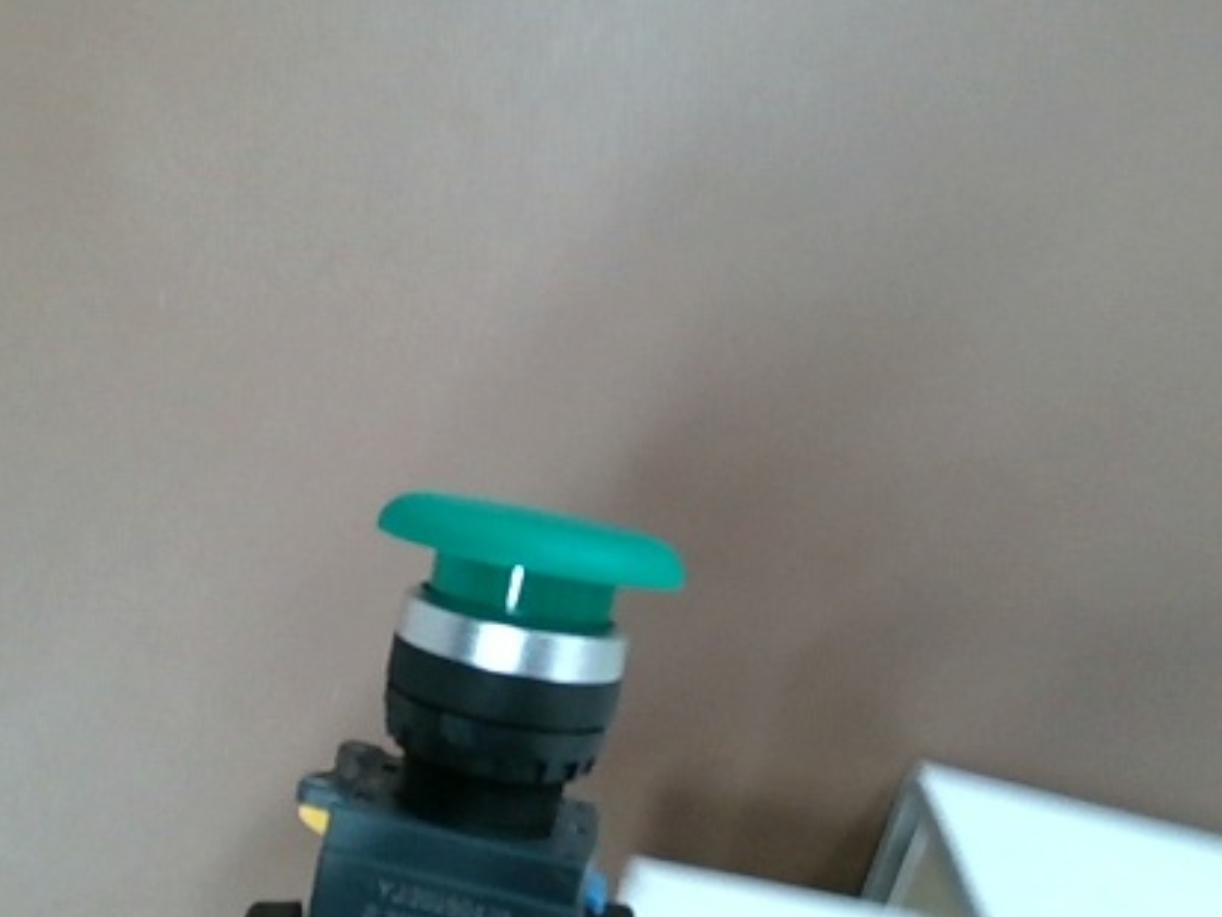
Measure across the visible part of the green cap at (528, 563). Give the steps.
Actual size ≈ 1.4 cm
Edges: (518, 621), (538, 511)
Size in pixels = √((538 - 518)² + (621 - 511)²) = 112 px
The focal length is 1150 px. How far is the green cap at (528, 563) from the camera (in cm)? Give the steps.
Distance = focal length × actual size / size in pixels = 1150 × 1.4 / 112 = 14.4 cm
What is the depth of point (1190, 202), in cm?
37.1
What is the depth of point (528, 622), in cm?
14.0
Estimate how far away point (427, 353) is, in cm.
41.4
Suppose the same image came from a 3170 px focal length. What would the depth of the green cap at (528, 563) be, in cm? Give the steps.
Distance = focal length × actual size / size in pixels = 3170 × 1.4 / 112 = 39.6 cm
